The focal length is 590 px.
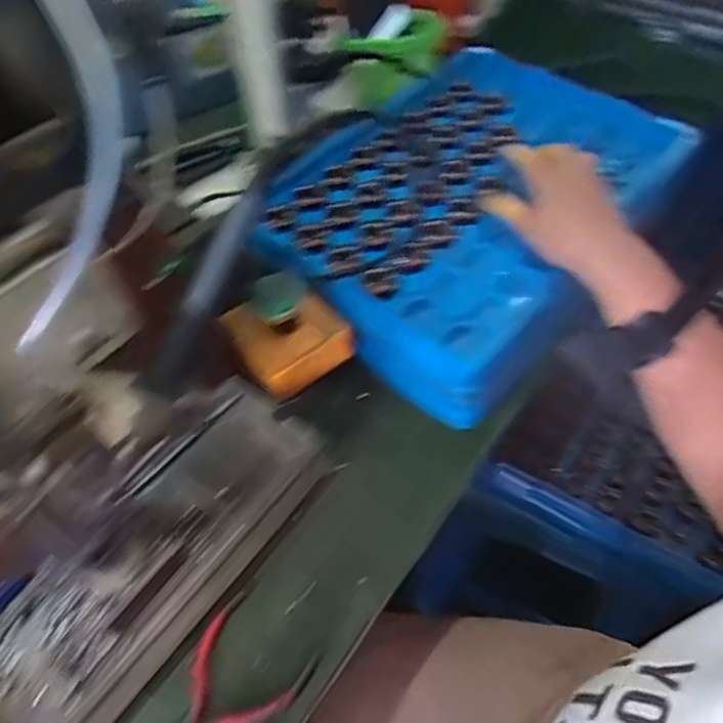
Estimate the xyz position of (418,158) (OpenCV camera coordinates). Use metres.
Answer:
(0.056, -0.199, 0.576)

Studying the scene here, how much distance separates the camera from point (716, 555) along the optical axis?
604 mm

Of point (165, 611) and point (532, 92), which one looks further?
point (532, 92)

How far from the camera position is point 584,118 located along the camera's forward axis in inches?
24.87

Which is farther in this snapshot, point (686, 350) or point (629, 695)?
point (686, 350)

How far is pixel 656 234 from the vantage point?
0.90 meters

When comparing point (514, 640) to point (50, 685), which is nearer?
point (50, 685)

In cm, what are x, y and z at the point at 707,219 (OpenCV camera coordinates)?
(50.1, -20.6, 85.4)

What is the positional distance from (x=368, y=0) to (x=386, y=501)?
2.119ft

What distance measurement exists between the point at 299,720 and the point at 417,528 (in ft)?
0.94

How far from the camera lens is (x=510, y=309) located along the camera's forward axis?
0.46m

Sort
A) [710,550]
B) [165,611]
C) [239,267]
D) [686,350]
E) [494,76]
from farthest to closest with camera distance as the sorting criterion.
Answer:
[494,76], [710,550], [239,267], [686,350], [165,611]

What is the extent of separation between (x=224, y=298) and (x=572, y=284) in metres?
0.28

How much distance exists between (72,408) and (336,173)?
1.215 feet

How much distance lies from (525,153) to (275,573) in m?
0.40

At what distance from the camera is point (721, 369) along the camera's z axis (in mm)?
413

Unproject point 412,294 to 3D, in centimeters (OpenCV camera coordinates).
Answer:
(4.1, -5.4, 47.3)

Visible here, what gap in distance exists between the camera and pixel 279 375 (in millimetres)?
440

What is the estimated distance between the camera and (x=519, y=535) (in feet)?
2.14

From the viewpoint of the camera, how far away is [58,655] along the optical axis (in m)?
0.32

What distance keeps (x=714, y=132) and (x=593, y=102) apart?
127 millimetres

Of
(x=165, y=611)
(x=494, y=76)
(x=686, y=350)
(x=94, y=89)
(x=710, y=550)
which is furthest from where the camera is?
(x=494, y=76)

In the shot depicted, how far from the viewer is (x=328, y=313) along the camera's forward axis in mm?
454
